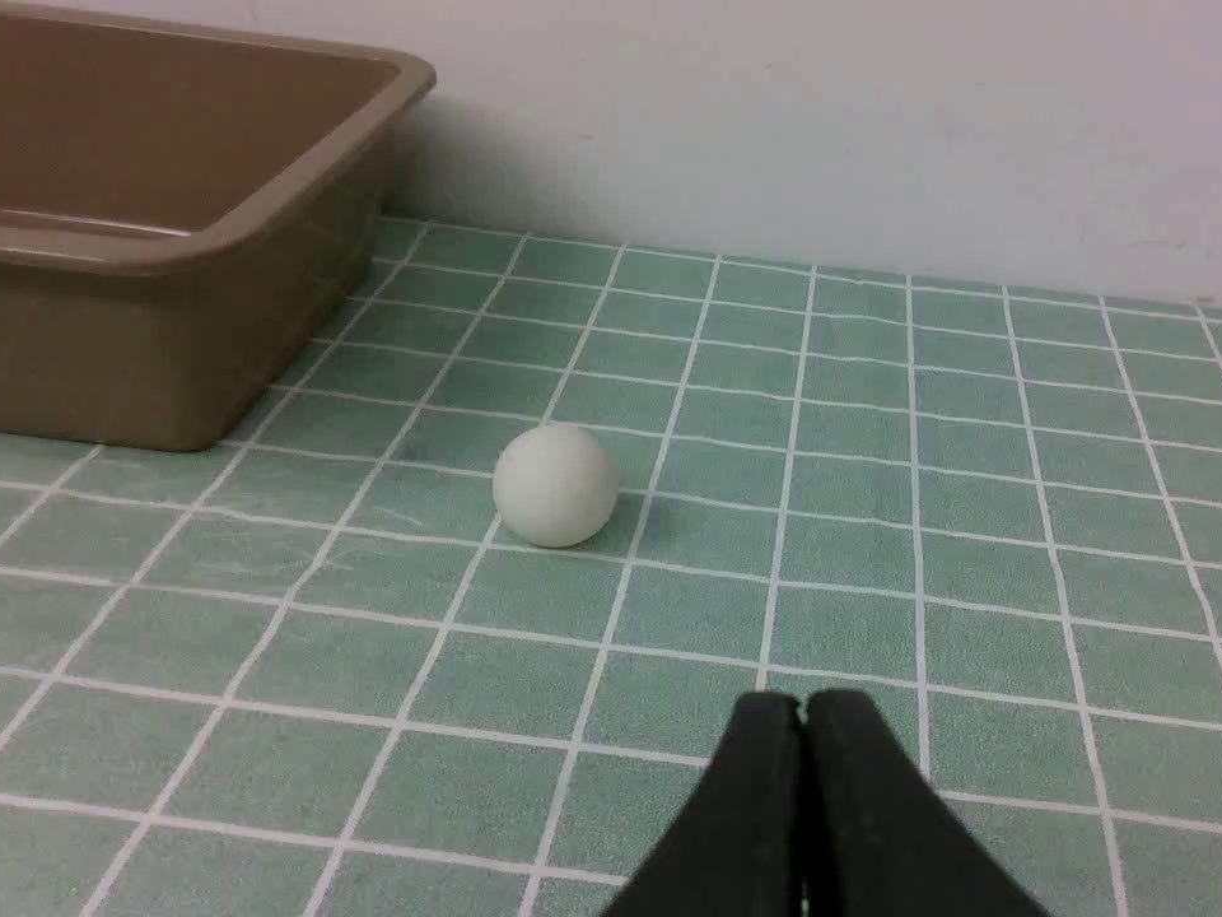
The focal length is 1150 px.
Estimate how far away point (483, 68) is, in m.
0.54
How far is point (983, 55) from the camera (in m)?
0.53
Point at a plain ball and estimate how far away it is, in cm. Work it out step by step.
Position in the image: (555, 485)
Opposite edges: (491, 485), (619, 485)
Apparent size = 619 - 491 = 128 px
Actual size ≈ 4.1 cm
Distance from the camera = focal length × actual size / apparent size = 1150 × 4.1 / 128 = 36.8 cm
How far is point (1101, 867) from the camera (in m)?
0.30
